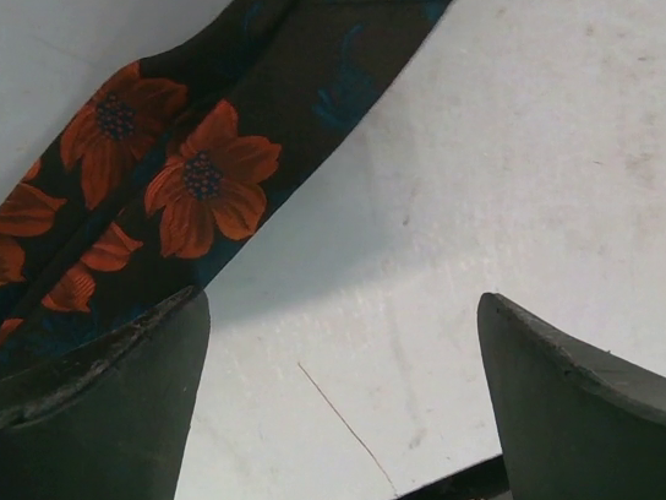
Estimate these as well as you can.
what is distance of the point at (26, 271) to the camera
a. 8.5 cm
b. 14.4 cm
b

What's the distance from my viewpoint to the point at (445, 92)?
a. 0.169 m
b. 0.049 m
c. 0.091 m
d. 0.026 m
a

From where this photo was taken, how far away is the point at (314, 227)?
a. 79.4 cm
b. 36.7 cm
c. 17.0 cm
c

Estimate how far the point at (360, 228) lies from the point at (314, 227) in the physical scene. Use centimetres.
1.6 cm.

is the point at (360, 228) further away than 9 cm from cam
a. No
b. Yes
b

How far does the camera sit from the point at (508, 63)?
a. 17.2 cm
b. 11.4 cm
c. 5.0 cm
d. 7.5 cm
a

